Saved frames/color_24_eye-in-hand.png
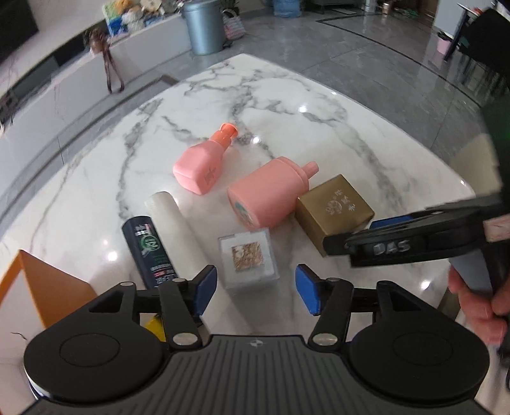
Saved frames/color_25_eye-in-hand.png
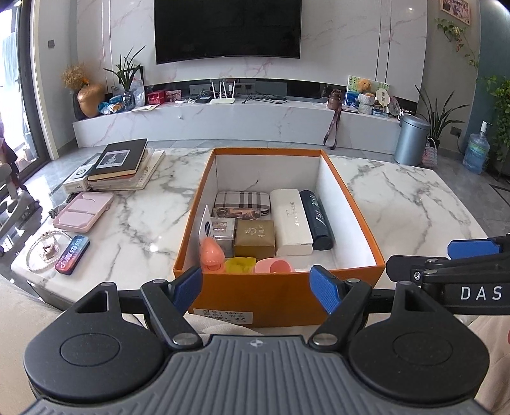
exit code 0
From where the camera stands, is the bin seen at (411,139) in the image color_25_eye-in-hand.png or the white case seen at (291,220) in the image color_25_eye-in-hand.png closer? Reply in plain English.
In the comparison between the bin seen at (411,139) in the image color_25_eye-in-hand.png and the white case seen at (291,220) in the image color_25_eye-in-hand.png, the closer to the camera is the white case.
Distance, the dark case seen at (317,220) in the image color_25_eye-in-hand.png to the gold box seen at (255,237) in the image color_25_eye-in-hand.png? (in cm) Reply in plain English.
The direct distance between the dark case seen at (317,220) in the image color_25_eye-in-hand.png and the gold box seen at (255,237) in the image color_25_eye-in-hand.png works out to 11.5 cm.
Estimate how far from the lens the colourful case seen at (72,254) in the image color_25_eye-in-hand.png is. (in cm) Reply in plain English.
The camera is separated from the colourful case seen at (72,254) in the image color_25_eye-in-hand.png by 33.5 cm.
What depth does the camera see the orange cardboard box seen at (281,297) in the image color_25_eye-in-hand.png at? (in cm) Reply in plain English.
The photo places the orange cardboard box seen at (281,297) in the image color_25_eye-in-hand.png at a depth of 22.8 cm.
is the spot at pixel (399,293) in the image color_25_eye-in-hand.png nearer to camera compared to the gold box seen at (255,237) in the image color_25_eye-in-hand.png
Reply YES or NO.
YES
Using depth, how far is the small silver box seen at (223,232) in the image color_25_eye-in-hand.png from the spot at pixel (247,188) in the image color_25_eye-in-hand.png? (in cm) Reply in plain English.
The small silver box seen at (223,232) in the image color_25_eye-in-hand.png and the spot at pixel (247,188) in the image color_25_eye-in-hand.png are 15.8 cm apart.
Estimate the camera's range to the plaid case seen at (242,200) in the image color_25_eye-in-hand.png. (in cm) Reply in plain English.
In camera coordinates, the plaid case seen at (242,200) in the image color_25_eye-in-hand.png has a depth of 45.1 cm.
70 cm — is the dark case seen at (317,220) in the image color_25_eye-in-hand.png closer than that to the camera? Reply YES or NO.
YES
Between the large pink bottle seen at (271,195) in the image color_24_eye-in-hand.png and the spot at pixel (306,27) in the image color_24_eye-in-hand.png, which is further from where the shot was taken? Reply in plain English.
Between the spot at pixel (306,27) in the image color_24_eye-in-hand.png and the large pink bottle seen at (271,195) in the image color_24_eye-in-hand.png, the one lying at greater depth is the spot at pixel (306,27) in the image color_24_eye-in-hand.png.
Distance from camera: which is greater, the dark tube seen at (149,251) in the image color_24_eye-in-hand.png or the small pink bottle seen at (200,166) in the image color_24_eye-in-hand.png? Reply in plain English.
Measured from the camera, the farther of the dark tube seen at (149,251) in the image color_24_eye-in-hand.png and the small pink bottle seen at (200,166) in the image color_24_eye-in-hand.png is the small pink bottle.
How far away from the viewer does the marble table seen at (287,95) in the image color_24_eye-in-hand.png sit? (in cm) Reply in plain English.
Measured from the camera, the marble table seen at (287,95) in the image color_24_eye-in-hand.png is 37.1 cm away.
